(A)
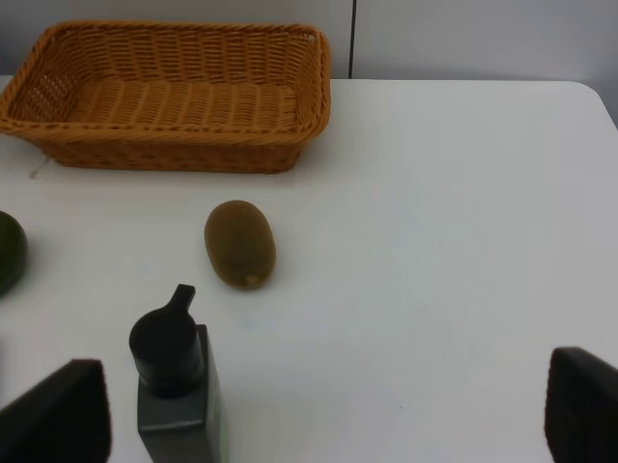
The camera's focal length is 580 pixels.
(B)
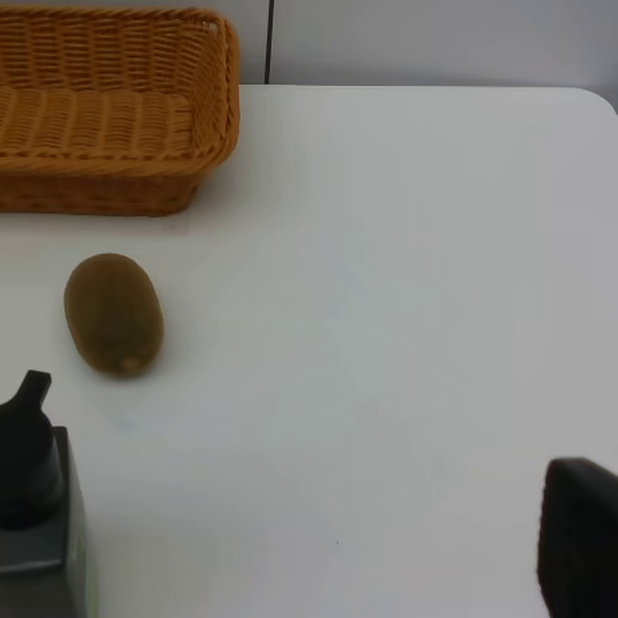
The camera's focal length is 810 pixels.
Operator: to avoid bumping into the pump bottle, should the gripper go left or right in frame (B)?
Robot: right
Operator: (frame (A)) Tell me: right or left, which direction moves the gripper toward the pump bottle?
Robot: left
